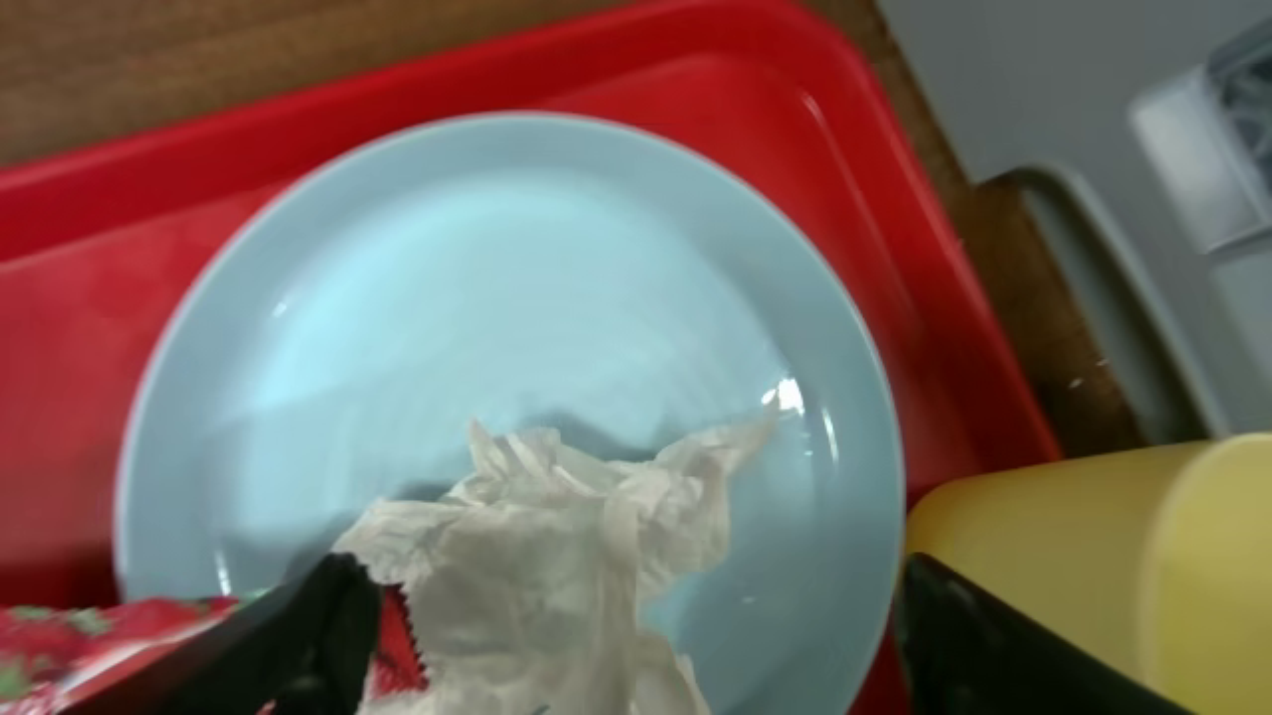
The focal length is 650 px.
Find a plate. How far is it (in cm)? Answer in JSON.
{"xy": [519, 271], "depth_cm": 17.6}
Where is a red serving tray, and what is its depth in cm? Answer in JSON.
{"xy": [726, 72], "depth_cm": 20.6}
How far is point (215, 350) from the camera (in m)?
0.14
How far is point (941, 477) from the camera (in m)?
0.20
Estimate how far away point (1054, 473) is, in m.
0.15
